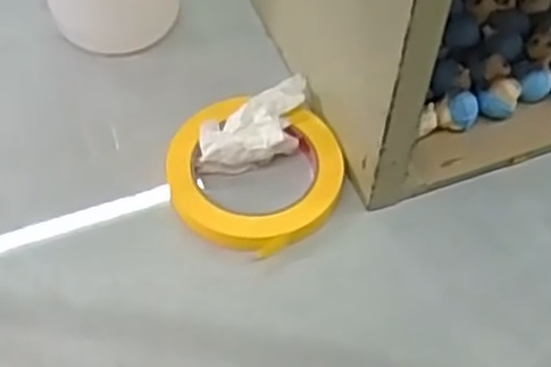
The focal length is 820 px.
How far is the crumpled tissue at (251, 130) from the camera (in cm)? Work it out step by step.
Edges: (198, 158), (304, 102)
Physical size ≈ 7.8 cm
Size in the image = √((304 - 198)² + (158 - 102)²) = 120 px
Distance from the camera = focal length × physical size / size in the image = 820 × 7.8 / 120 = 53.3 cm
